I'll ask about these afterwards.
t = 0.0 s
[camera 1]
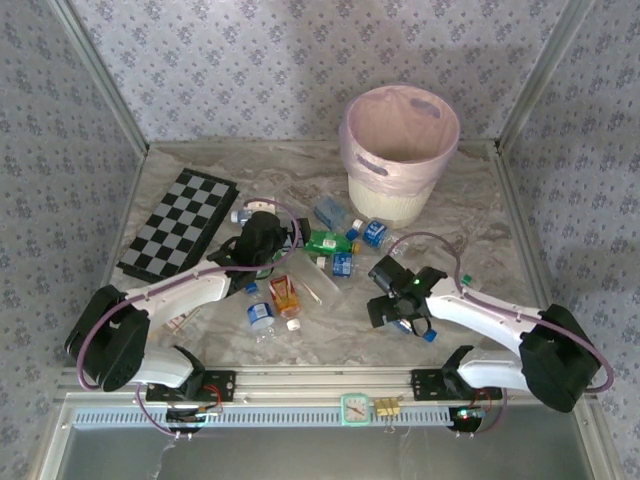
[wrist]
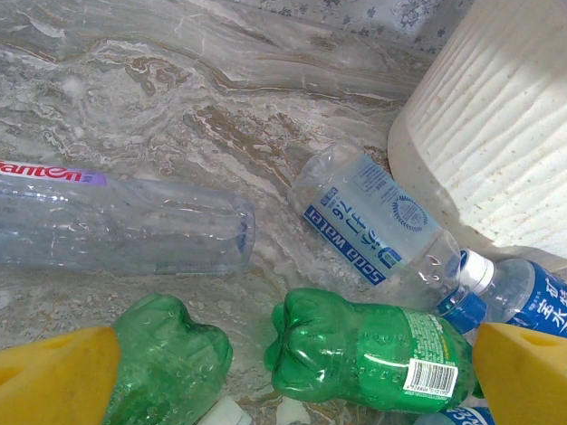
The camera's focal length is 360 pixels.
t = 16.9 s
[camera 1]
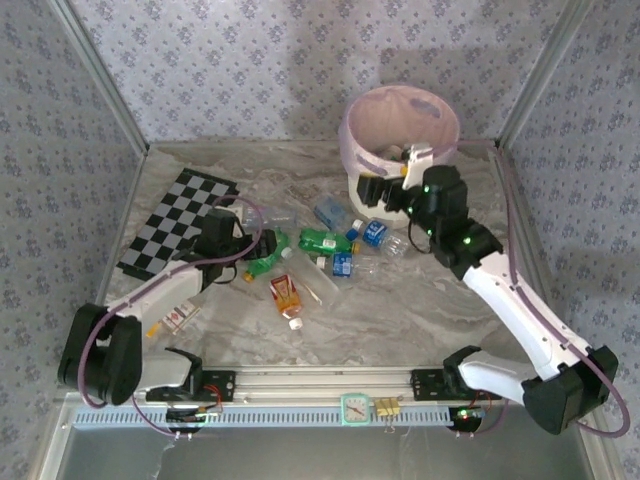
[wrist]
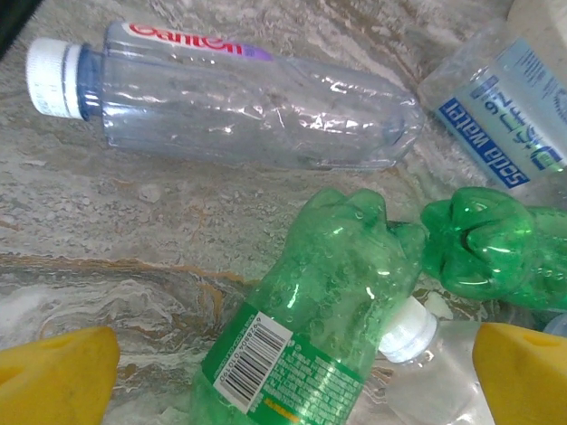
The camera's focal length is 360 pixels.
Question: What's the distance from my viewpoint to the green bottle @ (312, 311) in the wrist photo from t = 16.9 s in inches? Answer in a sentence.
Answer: The photo places the green bottle @ (312, 311) in the wrist photo from t = 16.9 s at a depth of 5.2 inches.

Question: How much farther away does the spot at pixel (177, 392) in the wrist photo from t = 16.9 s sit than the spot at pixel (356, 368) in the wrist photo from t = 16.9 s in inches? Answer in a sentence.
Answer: Seen from the camera, the spot at pixel (177, 392) in the wrist photo from t = 16.9 s lies further off than the spot at pixel (356, 368) in the wrist photo from t = 16.9 s by about 1.2 inches.

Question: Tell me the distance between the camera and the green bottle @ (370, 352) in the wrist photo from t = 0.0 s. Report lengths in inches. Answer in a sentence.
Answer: Along the camera's viewing axis, the green bottle @ (370, 352) in the wrist photo from t = 0.0 s is 7.4 inches out.

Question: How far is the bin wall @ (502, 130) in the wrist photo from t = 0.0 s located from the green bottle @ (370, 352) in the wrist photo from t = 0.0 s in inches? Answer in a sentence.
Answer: The direct distance between the bin wall @ (502, 130) in the wrist photo from t = 0.0 s and the green bottle @ (370, 352) in the wrist photo from t = 0.0 s works out to 6.6 inches.

